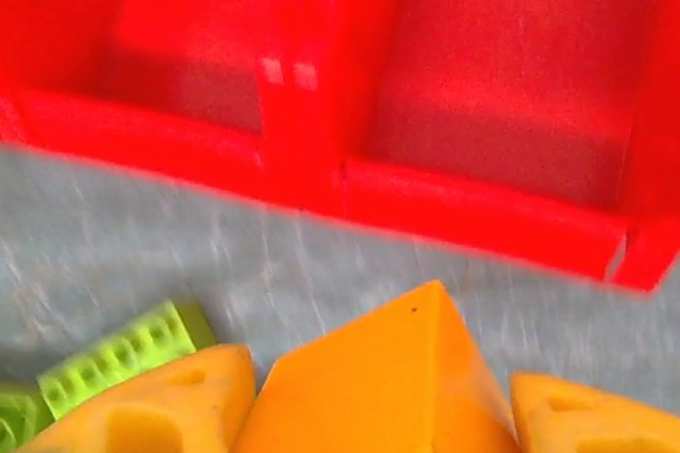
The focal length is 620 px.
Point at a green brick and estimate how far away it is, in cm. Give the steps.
Position in the image: (173, 331)
Endpoints: (41, 394), (203, 317)
Apparent span = √((203 - 41)² + (394 - 317)²) = 179 px
Actual span ≈ 6.8 cm
Distance = focal length × actual span / apparent span = 620 × 6.8 / 179 = 23.6 cm
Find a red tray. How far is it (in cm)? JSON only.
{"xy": [452, 13], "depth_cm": 24.6}
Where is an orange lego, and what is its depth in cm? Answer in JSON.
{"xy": [378, 439], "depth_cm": 6.5}
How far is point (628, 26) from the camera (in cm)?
23.7
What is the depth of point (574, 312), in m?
0.23
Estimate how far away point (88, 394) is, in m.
0.23
